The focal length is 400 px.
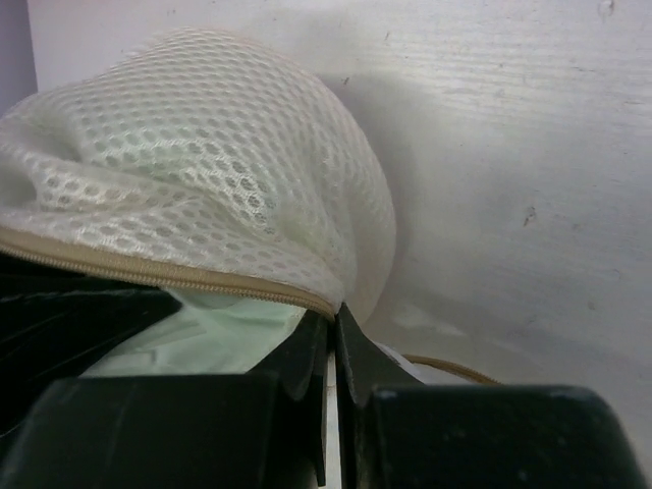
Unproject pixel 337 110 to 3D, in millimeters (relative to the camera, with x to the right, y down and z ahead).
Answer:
(1, -51, 144)

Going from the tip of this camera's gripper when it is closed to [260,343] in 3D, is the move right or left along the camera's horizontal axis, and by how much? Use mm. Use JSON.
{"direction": "left", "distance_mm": 28}

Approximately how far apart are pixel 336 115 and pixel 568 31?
3.05 inches

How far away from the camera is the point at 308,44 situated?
0.643 ft

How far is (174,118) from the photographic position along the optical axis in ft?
0.379

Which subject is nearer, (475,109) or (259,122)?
(259,122)

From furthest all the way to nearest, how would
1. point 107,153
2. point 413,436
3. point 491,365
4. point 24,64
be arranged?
point 24,64
point 491,365
point 107,153
point 413,436

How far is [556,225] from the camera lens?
134mm

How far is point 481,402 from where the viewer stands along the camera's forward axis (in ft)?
0.108

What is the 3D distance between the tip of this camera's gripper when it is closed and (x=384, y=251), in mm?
29

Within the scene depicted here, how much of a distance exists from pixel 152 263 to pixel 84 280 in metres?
0.050

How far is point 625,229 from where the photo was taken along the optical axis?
12.2 centimetres

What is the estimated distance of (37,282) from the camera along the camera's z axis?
0.126 m

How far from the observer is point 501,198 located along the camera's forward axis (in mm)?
145

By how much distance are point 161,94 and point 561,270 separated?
0.463 feet

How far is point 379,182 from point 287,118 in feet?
0.134

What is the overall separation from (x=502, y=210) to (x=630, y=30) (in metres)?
0.063

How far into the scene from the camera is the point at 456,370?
168 mm

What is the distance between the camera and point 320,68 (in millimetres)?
193

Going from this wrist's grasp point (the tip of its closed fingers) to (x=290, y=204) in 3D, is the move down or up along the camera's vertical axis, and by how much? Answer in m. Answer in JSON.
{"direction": "up", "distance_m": 0.032}

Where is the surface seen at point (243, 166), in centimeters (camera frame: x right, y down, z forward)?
(-2.6, -2.4, 11.6)

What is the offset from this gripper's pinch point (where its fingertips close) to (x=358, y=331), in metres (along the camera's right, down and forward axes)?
(0.008, 0.005, -0.037)

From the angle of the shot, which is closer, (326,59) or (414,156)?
(414,156)

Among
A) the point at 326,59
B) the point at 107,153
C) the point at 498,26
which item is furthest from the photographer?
the point at 326,59

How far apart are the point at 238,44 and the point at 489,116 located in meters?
0.093

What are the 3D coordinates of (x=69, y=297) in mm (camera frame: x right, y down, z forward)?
(-87, 15, 131)

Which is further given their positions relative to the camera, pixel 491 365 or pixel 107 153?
pixel 491 365
